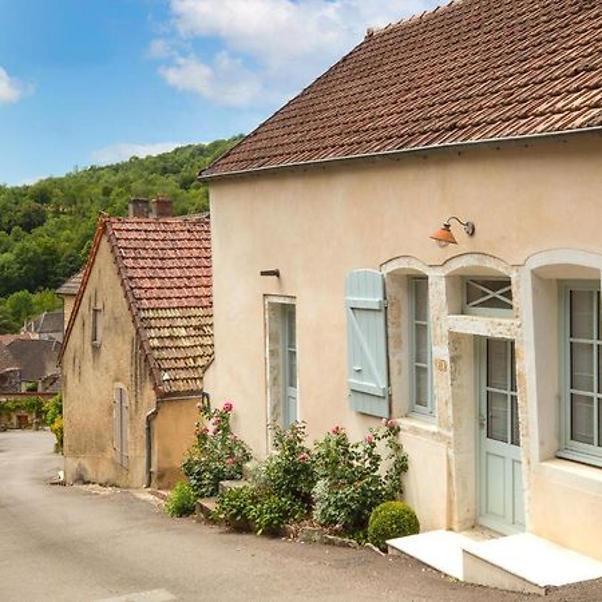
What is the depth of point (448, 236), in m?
7.773
